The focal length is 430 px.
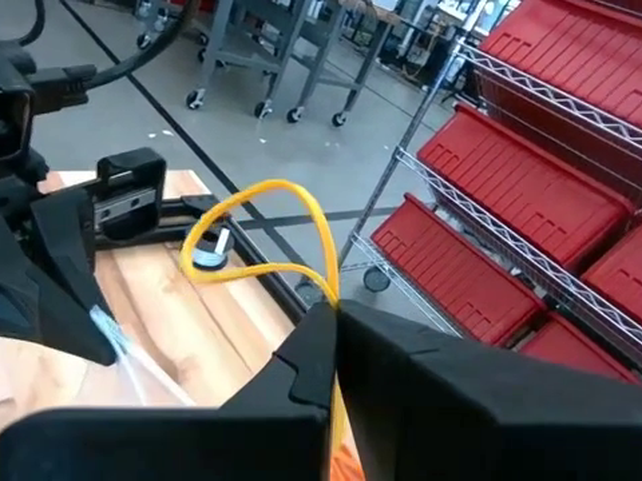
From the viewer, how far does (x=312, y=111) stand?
151.32 inches

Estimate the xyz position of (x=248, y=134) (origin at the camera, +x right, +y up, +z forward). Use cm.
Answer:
(-50.5, 73.0, 294.9)

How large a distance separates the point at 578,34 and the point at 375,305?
1.18 m

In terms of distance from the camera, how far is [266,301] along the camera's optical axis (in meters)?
0.58

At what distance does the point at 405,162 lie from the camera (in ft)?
4.48

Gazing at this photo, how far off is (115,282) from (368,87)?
16.686 ft

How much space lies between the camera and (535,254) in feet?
3.64

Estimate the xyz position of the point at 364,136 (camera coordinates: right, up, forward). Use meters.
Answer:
(0.378, 0.922, 3.895)

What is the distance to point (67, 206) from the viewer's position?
0.20 meters

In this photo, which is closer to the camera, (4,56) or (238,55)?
(4,56)

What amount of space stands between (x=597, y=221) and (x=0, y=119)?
120.9 centimetres

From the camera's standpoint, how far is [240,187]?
2.31 meters

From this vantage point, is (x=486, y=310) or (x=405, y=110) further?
(x=405, y=110)

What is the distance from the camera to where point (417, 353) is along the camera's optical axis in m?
0.07

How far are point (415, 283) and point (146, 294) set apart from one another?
1056 millimetres

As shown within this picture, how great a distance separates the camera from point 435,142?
134.4cm

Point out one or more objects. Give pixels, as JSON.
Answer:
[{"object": "yellow rubber band", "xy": [266, 241]}]

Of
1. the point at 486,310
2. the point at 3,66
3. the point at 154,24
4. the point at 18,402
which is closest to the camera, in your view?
the point at 3,66
